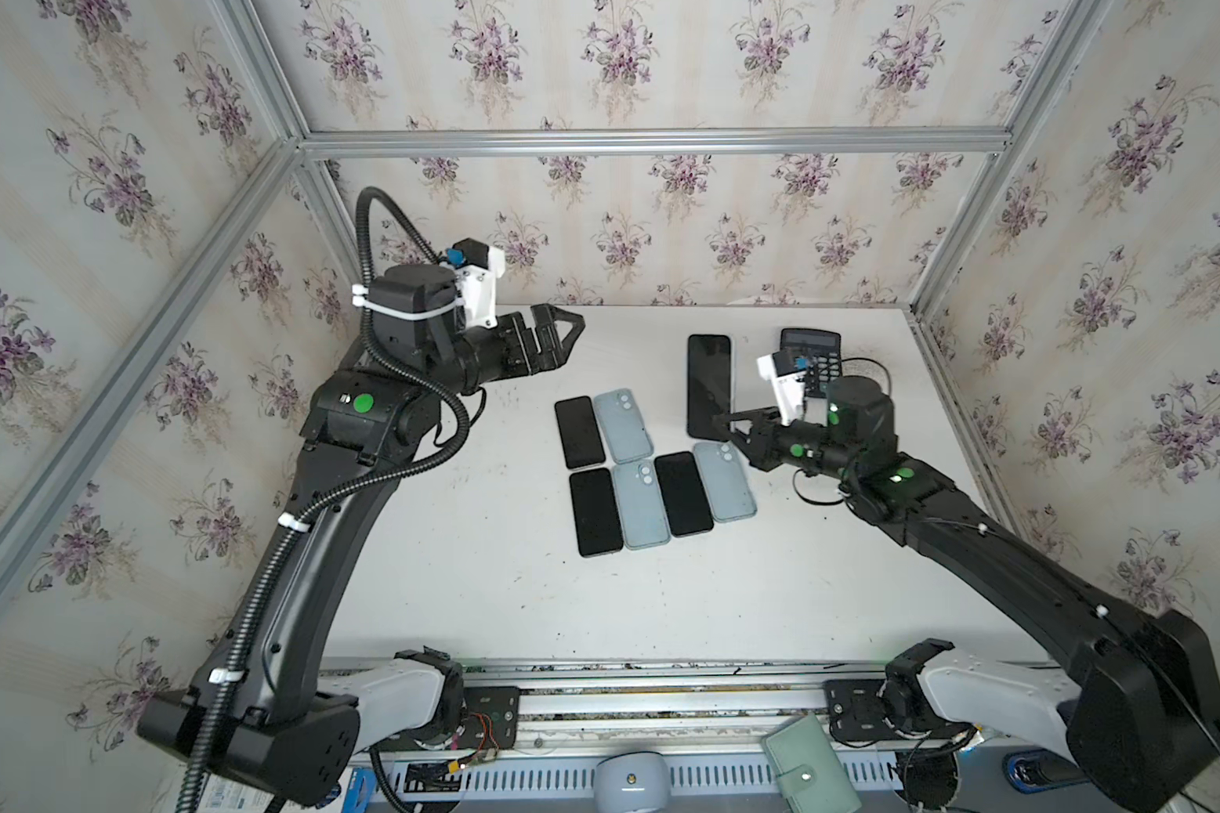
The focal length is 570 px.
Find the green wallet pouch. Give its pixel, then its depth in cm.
(806, 766), 70.0 cm
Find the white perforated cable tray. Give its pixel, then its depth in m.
(699, 771), 0.709 m
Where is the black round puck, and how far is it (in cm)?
(930, 778), 70.8 cm
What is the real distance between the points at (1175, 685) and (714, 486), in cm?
58.8
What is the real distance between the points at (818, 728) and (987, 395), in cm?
69.3
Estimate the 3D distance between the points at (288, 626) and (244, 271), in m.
0.673
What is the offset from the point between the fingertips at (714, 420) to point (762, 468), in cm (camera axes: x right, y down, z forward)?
4.5, 4.8, -9.1
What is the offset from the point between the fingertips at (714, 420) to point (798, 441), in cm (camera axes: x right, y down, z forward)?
8.7, 1.5, -9.4
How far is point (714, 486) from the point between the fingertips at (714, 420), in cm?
21.8
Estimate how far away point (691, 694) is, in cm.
76.9
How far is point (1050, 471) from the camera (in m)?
0.936
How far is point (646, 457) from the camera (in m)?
1.006
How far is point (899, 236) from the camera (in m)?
1.171
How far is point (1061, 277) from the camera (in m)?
0.905
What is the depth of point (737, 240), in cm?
119.3
